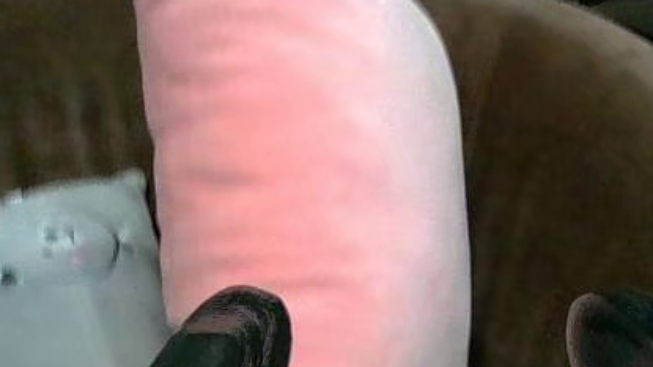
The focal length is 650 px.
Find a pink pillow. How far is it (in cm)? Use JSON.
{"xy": [304, 120], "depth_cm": 32.1}
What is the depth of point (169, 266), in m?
0.343
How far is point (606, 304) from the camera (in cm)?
9.3
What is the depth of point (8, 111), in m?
0.492
